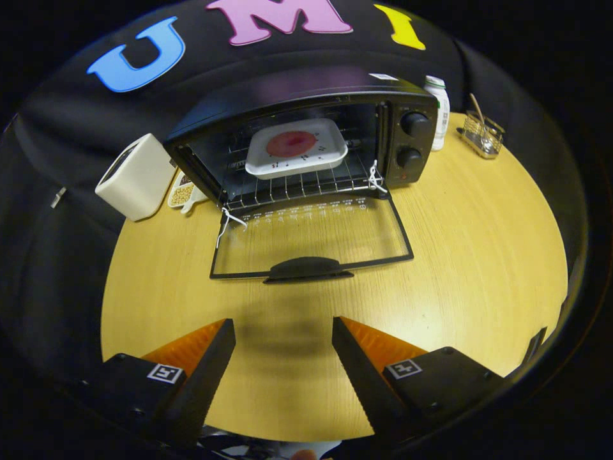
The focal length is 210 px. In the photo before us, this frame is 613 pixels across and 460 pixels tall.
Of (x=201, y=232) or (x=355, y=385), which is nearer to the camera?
(x=355, y=385)

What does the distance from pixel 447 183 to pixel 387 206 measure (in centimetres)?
14.5

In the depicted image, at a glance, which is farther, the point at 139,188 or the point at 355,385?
the point at 139,188

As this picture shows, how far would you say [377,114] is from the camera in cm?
19.8

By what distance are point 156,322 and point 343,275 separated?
0.350m

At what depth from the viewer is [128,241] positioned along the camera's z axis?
0.389 m

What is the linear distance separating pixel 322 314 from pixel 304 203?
19.0cm

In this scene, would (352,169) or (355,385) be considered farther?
(352,169)

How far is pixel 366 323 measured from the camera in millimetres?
233

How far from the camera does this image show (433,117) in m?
0.181

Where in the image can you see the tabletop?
[476, 255]

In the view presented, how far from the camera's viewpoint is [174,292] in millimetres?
301

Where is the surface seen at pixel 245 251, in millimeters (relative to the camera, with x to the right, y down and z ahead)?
(-94, 38, 312)

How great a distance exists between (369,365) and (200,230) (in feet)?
1.186

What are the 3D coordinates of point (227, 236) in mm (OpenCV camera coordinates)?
(-131, 11, 332)

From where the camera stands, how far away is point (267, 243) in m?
0.312

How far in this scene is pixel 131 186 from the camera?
0.322 m

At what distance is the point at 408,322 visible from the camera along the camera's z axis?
0.726 feet

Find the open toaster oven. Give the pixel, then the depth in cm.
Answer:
(304, 137), 30.8 cm
